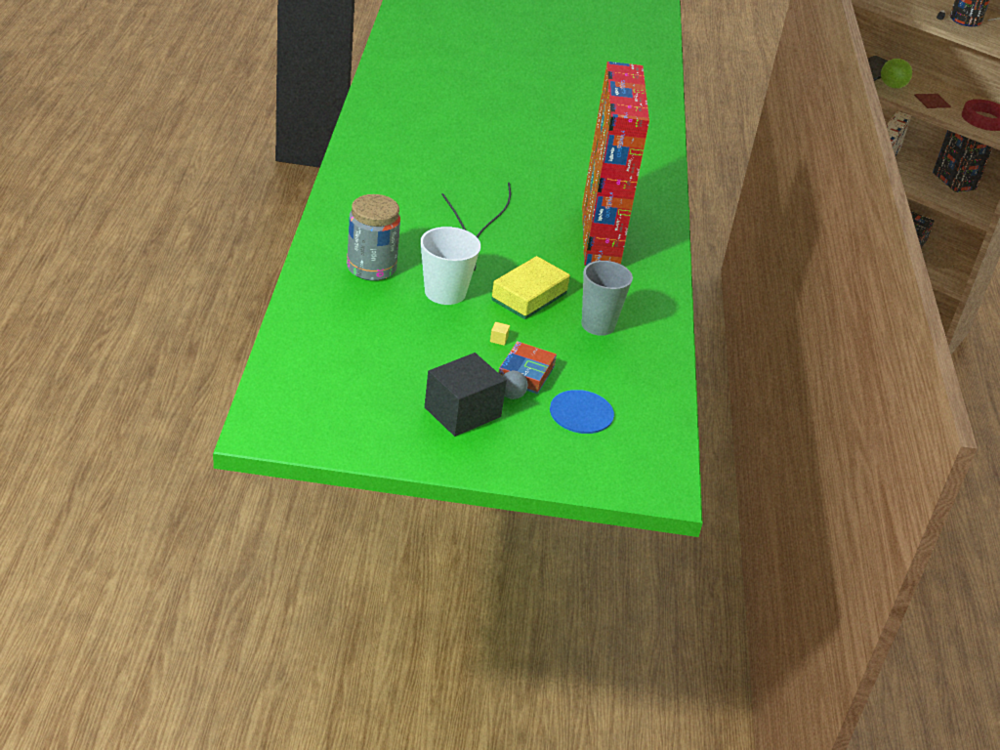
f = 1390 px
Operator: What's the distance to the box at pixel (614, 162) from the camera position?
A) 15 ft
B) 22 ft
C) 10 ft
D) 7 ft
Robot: D
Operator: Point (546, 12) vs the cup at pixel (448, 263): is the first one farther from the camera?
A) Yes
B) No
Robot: A
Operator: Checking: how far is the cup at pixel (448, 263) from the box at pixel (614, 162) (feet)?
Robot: 1 ft
